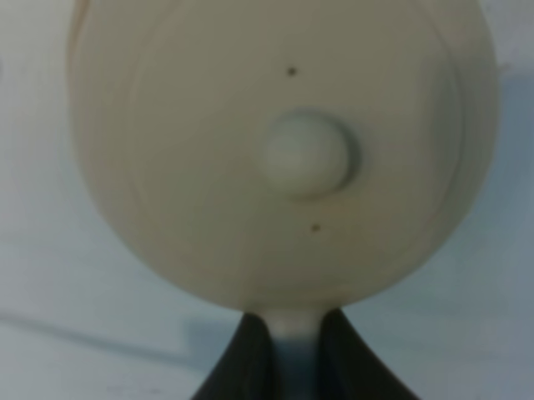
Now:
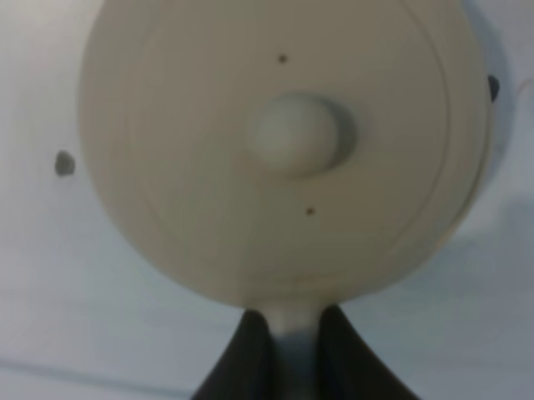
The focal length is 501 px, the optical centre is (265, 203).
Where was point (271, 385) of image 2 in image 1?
on the gripper
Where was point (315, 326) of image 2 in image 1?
on the gripper
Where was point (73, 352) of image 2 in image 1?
out of view
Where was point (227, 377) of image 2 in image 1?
on the gripper
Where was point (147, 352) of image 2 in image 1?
[61, 298]
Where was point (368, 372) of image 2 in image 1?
on the gripper
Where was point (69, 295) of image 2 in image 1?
out of view
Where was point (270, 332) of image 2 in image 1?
on the gripper
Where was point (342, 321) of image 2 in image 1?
on the gripper
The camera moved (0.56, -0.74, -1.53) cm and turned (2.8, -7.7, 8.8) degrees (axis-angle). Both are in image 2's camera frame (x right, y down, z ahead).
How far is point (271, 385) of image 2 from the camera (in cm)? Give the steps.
In image 1: it moves with the camera, so can't triangulate
Estimated depth ≈ 10.1 cm
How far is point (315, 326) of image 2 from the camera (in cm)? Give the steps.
In image 1: it moves with the camera, so can't triangulate
Estimated depth ≈ 10.5 cm
